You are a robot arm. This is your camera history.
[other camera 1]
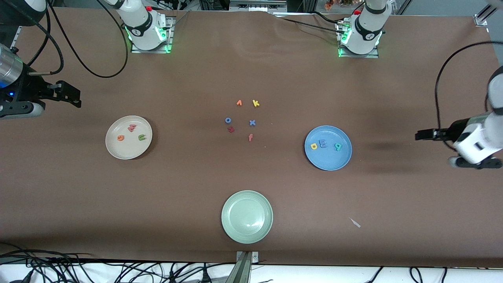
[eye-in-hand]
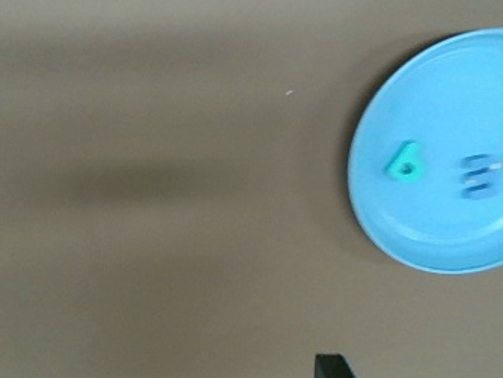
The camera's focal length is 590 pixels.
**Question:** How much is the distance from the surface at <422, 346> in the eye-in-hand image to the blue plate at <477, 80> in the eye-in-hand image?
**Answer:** 24.2 cm.

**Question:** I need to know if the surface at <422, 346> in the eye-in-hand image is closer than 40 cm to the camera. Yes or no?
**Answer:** No.

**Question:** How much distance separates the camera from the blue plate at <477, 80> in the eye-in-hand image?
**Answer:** 45.4 cm.

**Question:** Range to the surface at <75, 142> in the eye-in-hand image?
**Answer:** 41.9 cm.

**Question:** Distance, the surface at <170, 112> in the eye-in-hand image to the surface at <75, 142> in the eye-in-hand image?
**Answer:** 7.4 cm.

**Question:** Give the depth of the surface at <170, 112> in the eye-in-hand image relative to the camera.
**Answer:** 42.4 cm.

